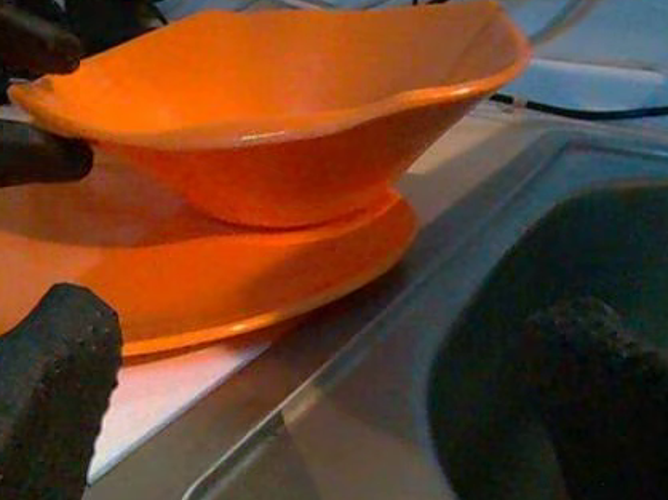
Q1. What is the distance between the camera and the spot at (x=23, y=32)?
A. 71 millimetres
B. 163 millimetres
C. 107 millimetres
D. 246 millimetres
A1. D.

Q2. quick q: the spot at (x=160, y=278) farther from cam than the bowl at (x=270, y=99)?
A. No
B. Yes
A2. A.

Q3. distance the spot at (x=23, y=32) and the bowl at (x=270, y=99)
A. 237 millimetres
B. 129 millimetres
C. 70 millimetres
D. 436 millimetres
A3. B.

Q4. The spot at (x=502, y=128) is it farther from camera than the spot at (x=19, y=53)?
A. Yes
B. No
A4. A.

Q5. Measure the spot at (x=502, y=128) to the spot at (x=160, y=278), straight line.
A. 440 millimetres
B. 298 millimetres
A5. B.

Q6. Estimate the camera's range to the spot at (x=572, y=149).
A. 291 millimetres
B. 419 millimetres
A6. B.

